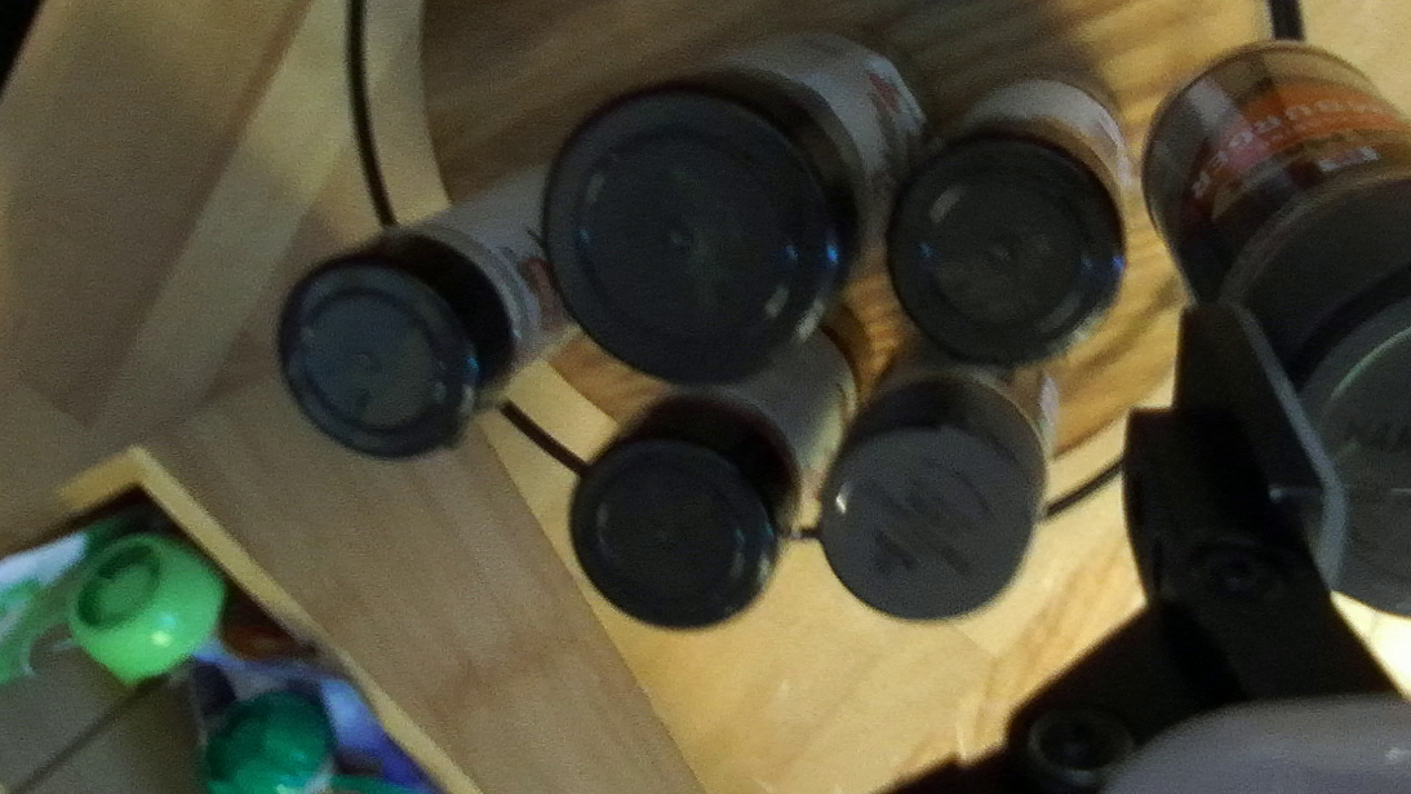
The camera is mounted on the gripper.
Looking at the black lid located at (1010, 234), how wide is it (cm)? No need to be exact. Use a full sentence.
The real width of the black lid located at (1010, 234) is roughly 4 cm.
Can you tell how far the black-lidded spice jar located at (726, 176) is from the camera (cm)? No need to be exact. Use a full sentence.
The black-lidded spice jar located at (726, 176) sits 24 cm from the camera.
